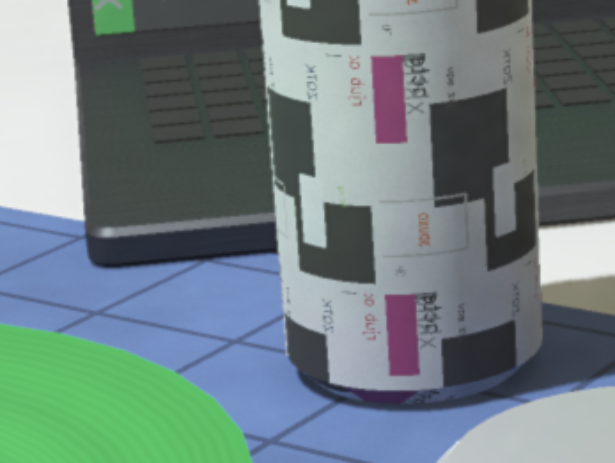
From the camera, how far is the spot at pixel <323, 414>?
0.551 m
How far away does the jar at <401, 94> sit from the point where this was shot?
0.523 m
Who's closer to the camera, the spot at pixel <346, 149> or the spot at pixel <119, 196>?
the spot at pixel <346, 149>
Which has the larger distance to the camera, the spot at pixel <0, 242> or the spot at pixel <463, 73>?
the spot at pixel <0, 242>
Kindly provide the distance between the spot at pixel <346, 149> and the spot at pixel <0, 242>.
0.193 m
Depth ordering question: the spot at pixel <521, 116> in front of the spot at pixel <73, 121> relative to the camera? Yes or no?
yes
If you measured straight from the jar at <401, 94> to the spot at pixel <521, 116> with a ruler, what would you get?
0.034 m
